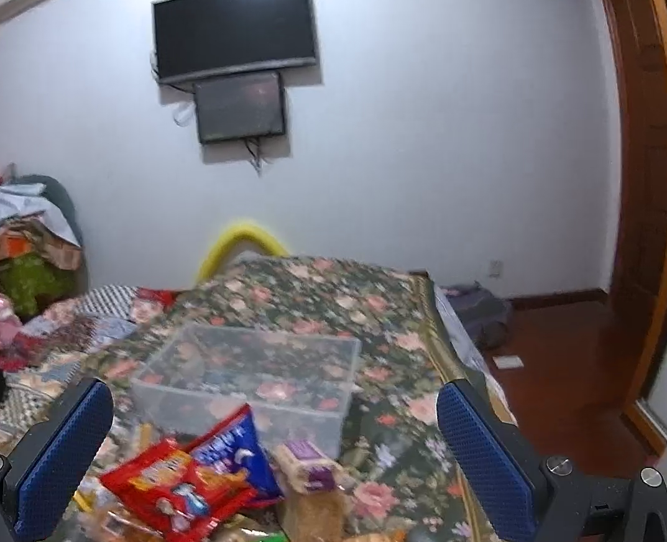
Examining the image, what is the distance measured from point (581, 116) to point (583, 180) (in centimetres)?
35.5

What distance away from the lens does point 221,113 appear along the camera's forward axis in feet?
4.97

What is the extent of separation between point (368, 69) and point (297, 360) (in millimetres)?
1483

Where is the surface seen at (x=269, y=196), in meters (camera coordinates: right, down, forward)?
(-0.289, -0.341, 1.726)

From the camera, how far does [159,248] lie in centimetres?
175.6

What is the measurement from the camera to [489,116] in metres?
1.67

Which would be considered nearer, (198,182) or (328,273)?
(328,273)

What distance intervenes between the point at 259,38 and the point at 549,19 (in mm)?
1545

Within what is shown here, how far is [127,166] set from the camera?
1617mm

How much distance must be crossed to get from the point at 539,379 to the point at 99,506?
63.05 inches

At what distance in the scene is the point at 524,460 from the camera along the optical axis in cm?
7.6

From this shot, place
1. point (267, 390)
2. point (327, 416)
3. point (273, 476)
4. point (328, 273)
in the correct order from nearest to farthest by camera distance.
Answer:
point (273, 476) → point (327, 416) → point (267, 390) → point (328, 273)

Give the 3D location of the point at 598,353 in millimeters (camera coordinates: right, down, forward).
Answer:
(1336, 391, 1544)

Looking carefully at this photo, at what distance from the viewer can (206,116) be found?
1.51 m

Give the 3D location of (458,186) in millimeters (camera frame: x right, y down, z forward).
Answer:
(614, -403, 1773)

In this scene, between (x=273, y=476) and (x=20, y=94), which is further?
(x=20, y=94)

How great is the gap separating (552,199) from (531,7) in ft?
3.45

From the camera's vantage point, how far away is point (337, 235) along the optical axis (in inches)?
71.19

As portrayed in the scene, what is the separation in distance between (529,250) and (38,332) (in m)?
2.25

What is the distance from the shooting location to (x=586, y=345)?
162.4 centimetres

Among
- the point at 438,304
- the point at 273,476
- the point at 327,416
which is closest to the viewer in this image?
the point at 273,476

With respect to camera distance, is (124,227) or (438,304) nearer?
(438,304)

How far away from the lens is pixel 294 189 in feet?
5.66
